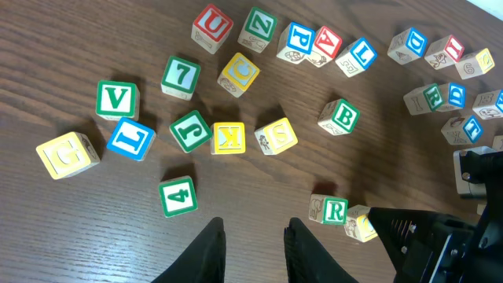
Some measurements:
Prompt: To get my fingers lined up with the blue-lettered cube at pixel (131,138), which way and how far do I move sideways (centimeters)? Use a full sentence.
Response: The left/right displacement of the blue-lettered cube at pixel (131,138) relative to the tool tip is 10.5 centimeters left.

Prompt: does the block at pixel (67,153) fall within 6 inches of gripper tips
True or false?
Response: False

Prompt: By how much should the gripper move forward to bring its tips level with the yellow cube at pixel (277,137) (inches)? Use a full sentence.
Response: The yellow cube at pixel (277,137) lies ahead of the gripper tips, along the gripper axis, by 6.6 inches.

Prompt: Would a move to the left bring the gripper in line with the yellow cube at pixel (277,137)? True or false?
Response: False

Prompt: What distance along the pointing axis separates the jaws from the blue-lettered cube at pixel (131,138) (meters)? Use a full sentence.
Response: The forward distance from the fingertips along the tool axis to the blue-lettered cube at pixel (131,138) is 0.129 meters.

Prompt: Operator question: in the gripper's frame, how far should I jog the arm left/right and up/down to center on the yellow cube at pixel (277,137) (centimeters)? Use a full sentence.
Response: The in-plane displacement from the gripper axis to the yellow cube at pixel (277,137) amounts to 2.5 centimeters right and 4.0 centimeters down.

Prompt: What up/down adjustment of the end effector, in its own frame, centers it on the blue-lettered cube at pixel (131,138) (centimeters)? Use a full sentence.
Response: For the arm to point straight at the blue-lettered cube at pixel (131,138), its up/down shift in the gripper's own frame is 2.3 centimeters down.

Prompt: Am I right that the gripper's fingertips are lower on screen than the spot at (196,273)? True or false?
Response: False.

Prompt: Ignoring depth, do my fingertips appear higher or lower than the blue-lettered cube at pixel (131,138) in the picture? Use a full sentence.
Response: In the picture, the fingertips appear lower than the blue-lettered cube at pixel (131,138).

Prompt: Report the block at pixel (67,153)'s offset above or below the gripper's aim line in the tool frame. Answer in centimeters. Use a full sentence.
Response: The up/down offset of the block at pixel (67,153) from the tool axis, in gripper coordinates, is 2.7 centimeters down.

